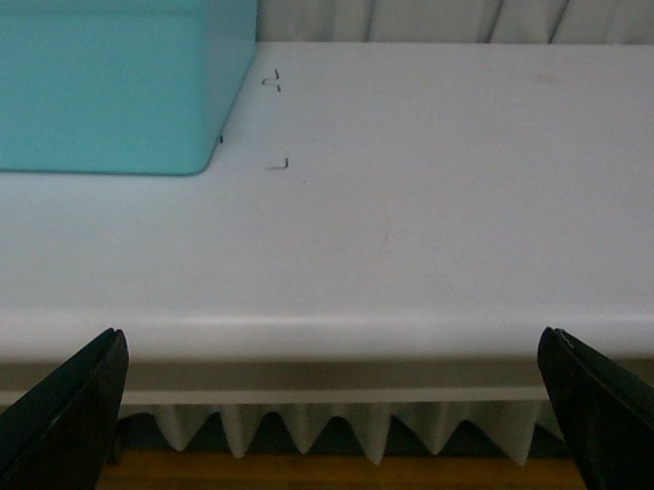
Query: Must the end effector translate rightward to align with the teal bin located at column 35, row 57?
A. No
B. Yes
Result: A
Query: Give the depth of the teal bin relative to the camera.
A. 28 cm
B. 17 cm
Result: A
